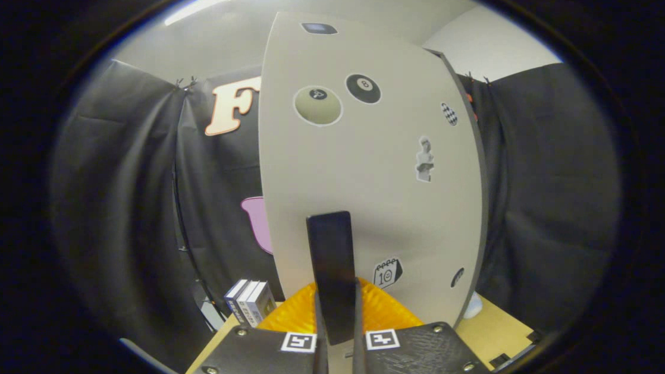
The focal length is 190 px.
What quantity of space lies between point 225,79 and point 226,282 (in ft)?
3.951

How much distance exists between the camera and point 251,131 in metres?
0.774

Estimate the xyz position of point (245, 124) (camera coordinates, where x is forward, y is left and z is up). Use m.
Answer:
(0.772, 0.385, 0.327)

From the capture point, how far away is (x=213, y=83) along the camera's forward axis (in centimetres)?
75.6

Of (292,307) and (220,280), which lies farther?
(220,280)

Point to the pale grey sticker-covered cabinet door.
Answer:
(372,162)

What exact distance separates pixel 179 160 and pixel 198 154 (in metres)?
0.123

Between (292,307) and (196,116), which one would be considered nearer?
(292,307)

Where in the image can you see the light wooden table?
(491, 328)

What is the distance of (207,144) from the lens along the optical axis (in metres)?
0.765

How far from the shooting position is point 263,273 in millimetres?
781

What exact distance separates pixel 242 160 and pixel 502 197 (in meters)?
1.344

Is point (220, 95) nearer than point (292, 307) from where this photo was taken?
No

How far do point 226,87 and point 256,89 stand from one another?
18.7cm

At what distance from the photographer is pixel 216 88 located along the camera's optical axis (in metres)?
0.757

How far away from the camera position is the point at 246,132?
773 millimetres

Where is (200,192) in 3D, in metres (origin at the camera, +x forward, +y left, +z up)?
(0.766, 0.622, -0.015)

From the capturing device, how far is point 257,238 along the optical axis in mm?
782

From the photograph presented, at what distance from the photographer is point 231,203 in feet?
2.554
